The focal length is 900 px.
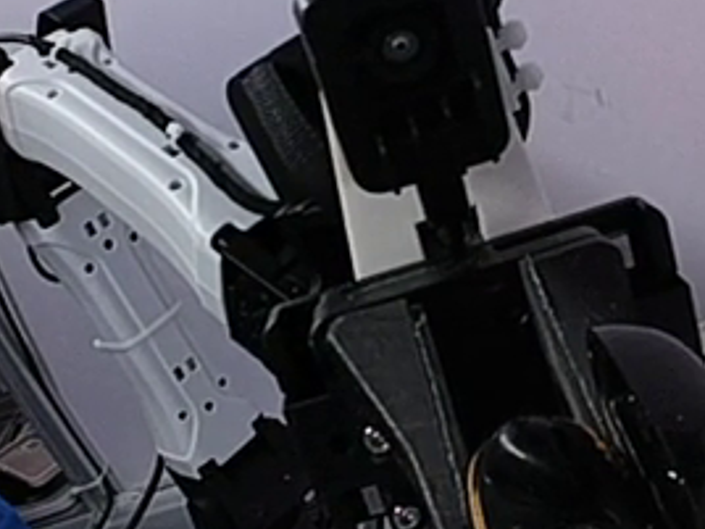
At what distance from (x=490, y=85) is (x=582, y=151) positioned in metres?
0.572

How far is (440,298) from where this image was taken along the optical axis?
199 mm

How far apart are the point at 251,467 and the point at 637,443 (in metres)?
0.466

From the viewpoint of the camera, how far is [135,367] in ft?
1.727

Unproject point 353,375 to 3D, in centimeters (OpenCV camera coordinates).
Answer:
(0.0, 2.3, 18.3)

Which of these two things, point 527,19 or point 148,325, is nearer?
point 148,325

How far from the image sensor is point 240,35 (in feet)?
2.301

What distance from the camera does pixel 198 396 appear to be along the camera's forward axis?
0.545 metres

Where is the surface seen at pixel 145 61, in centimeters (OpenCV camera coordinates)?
(-17.1, -16.5, 71.4)

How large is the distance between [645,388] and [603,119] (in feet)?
2.063

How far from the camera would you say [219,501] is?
552 mm

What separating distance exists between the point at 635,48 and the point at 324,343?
1.891 ft

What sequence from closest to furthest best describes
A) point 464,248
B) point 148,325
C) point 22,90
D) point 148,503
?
point 464,248 < point 22,90 < point 148,325 < point 148,503

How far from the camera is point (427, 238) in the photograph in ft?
0.712

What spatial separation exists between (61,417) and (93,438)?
3.8 cm

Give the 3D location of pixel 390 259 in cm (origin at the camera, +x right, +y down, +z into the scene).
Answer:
(0.9, -0.1, 22.3)

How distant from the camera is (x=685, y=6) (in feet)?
2.198

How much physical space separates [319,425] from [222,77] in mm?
545

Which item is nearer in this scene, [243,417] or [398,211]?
[398,211]

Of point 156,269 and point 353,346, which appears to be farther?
point 156,269

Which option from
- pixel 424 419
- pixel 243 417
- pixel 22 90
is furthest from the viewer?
pixel 243 417

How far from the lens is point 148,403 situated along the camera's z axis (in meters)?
0.537

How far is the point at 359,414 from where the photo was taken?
187 millimetres
